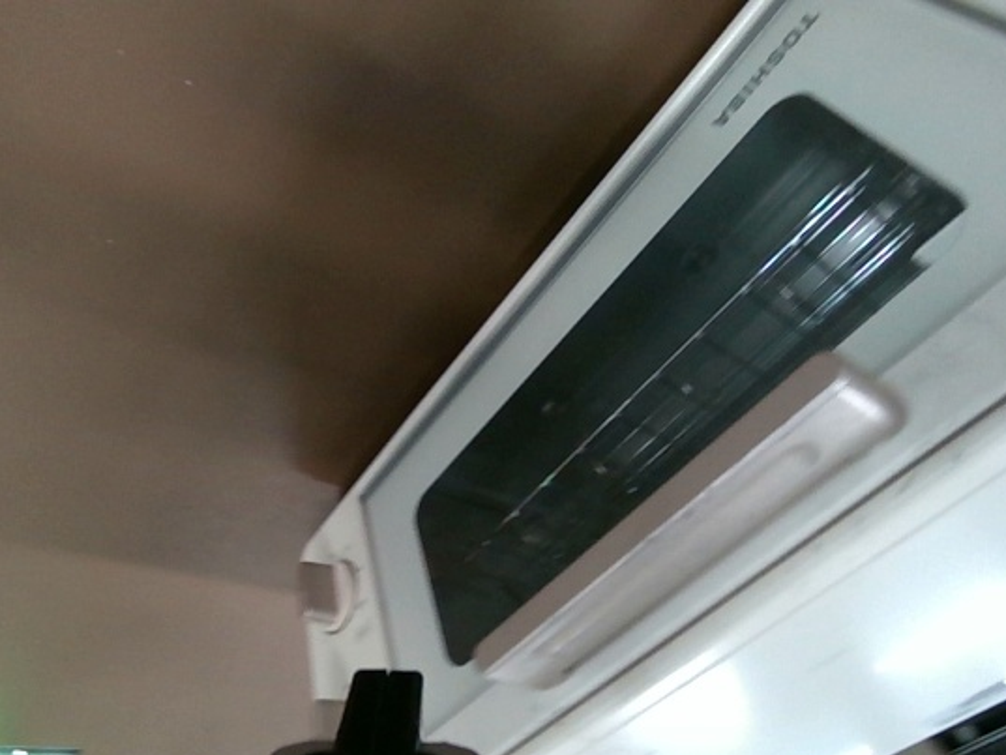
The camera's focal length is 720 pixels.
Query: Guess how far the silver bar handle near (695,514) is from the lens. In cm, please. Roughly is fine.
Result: 18 cm
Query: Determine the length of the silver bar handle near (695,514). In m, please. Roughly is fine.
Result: 0.13 m
